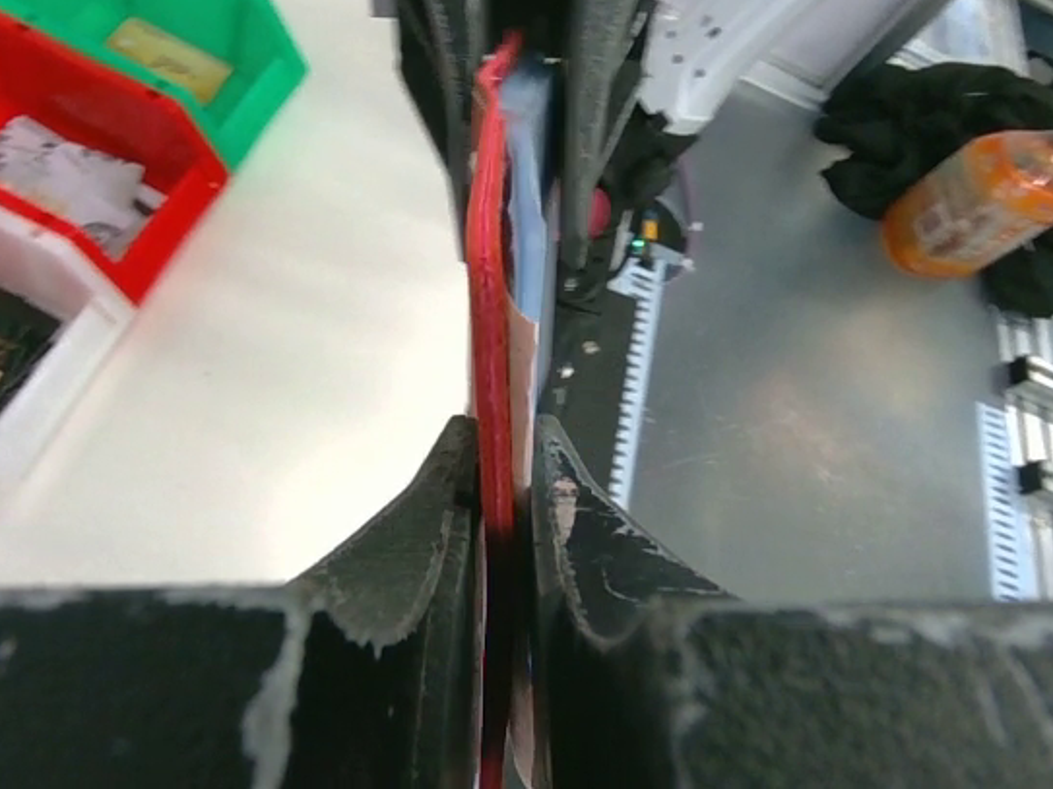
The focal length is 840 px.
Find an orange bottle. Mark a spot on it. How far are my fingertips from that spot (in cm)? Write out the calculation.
Where the fingertips would meet: pixel (504, 431), depth ≈ 14.9 cm
Orange bottle: pixel (995, 196), depth ≈ 72.6 cm
Forward = object depth − fingertip depth = 72.6 − 14.9 = 57.7 cm
Right of the fingertips ≈ 42.0 cm
Down from the fingertips ≈ -13.2 cm
Total distance = √(forward² + right² + down²) = √(57.7² + 42.0² + (-13.2)²) = 72.6 cm
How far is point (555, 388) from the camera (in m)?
0.629
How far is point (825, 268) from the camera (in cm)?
79.4
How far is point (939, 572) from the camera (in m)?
0.680
